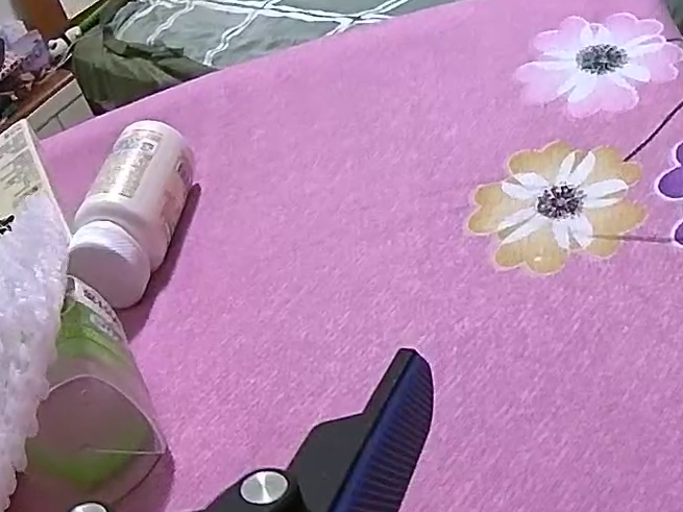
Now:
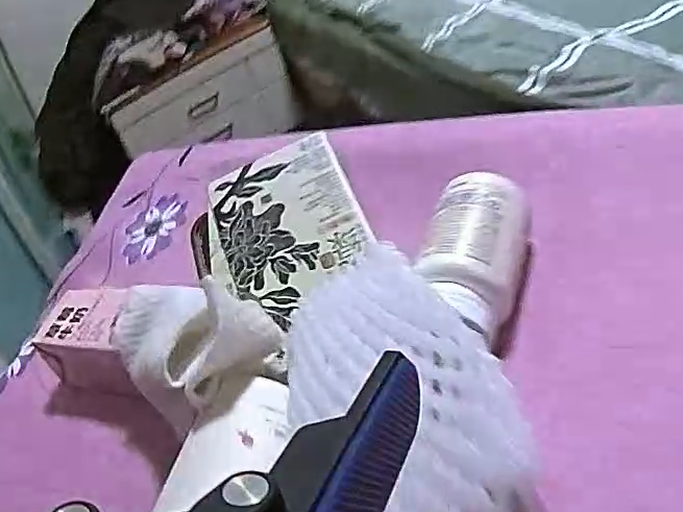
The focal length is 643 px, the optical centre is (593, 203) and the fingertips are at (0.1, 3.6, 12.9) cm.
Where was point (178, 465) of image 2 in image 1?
out of view
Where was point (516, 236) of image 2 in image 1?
[170, 174]
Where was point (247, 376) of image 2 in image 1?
out of view
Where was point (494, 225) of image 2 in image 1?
[143, 164]
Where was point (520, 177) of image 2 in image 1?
[187, 126]
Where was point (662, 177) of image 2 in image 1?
[317, 99]
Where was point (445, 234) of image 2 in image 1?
[103, 180]
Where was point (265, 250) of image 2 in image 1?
out of view
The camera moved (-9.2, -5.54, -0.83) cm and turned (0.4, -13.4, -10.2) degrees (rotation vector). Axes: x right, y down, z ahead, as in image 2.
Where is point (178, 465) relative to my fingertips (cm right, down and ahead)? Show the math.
Same point in image 1: out of view, so can't triangulate
Depth ≈ 18.1 cm
Right of the camera ≈ -14.9 cm
Down from the camera ≈ 9.4 cm
From the fingertips = (right, down, depth) - fingertips = (-14.9, 9.4, 18.1) - (0.1, 3.6, 12.9) = (-15.0, 5.8, 5.2) cm
Between the fingers? no
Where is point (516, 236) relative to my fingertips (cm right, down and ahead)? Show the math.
Same point in image 1: (170, 174)
Lens distortion: too large to triangulate
Depth ≈ 29.2 cm
Right of the camera = (x - centre x) · depth / focal length = (516 - 593) · 29.2 / 643 = -3.5 cm
Down from the camera = (y - centre y) · depth / focal length = (236 - 203) · 29.2 / 643 = 1.5 cm
From the fingertips = (right, down, depth) - fingertips = (-3.5, 1.5, 29.2) - (0.1, 3.6, 12.9) = (-3.6, -2.1, 16.3) cm
Between the fingers? no
